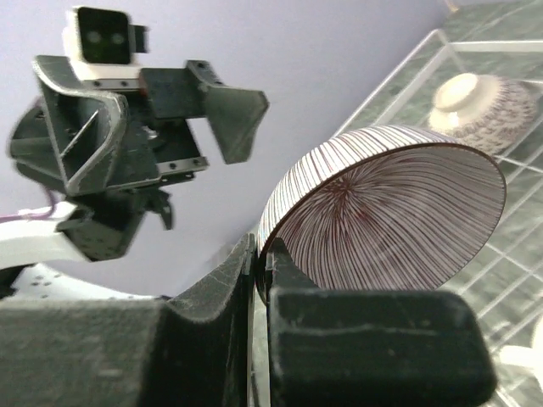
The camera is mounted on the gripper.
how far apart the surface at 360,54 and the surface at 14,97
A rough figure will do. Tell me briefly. It comes to 668 millimetres.
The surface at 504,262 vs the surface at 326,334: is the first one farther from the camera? Yes
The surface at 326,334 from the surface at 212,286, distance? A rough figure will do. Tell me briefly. Best guess: 61 millimetres.
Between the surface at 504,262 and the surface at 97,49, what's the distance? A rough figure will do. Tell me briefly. It's about 418 millimetres.
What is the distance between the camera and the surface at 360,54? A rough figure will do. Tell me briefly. About 699 millimetres from the camera.
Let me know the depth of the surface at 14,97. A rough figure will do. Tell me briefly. The camera is 596 millimetres from the surface at 14,97.
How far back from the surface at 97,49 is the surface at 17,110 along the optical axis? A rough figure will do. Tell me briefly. About 341 millimetres further away.
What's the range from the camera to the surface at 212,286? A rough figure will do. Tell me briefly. About 88 millimetres from the camera.
